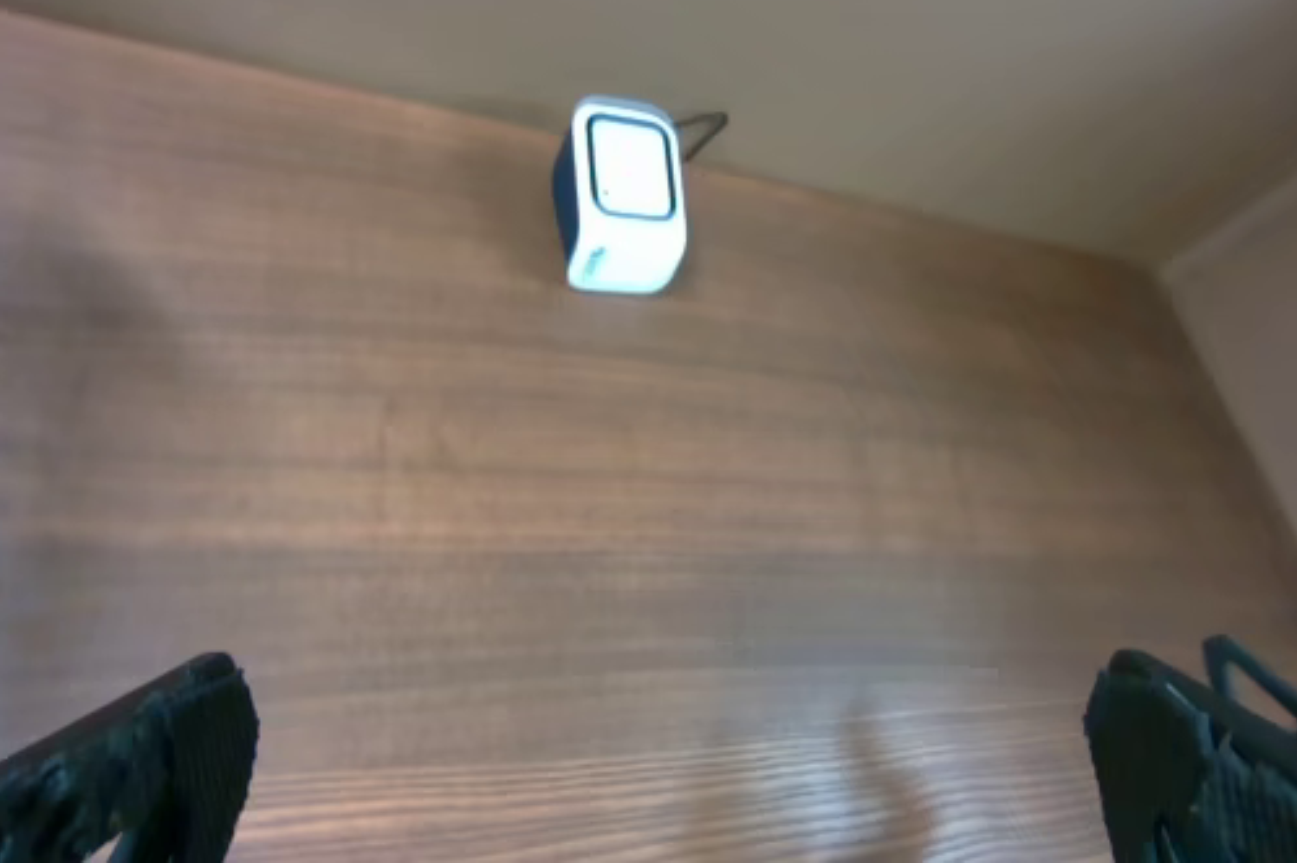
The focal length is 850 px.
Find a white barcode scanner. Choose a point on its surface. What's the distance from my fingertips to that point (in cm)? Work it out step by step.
Where the fingertips would meet: pixel (665, 696), depth: about 9.5 cm
White barcode scanner: pixel (617, 185), depth: about 62.3 cm
Forward = object depth - fingertip depth = 62.3 - 9.5 = 52.8 cm
Right of the fingertips: about -4.1 cm
Down from the fingertips: about -19.0 cm
Distance = sqrt(forward^2 + right^2 + down^2) = sqrt(52.8^2 + (-4.1)^2 + (-19.0)^2) = 56.3 cm
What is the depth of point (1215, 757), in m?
0.074
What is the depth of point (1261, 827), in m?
0.069
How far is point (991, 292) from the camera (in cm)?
89.0
